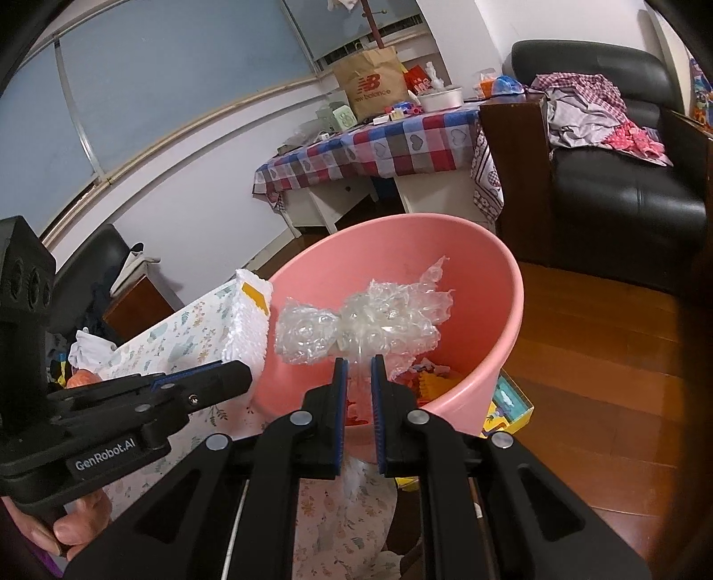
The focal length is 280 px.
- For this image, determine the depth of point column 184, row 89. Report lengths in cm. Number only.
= 96.0
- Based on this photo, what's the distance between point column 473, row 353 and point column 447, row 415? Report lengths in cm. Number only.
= 19.7
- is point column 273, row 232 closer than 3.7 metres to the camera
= yes
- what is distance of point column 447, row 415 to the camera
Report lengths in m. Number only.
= 0.113
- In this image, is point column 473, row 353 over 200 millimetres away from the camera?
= yes
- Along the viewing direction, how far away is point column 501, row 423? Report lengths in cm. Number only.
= 28.8
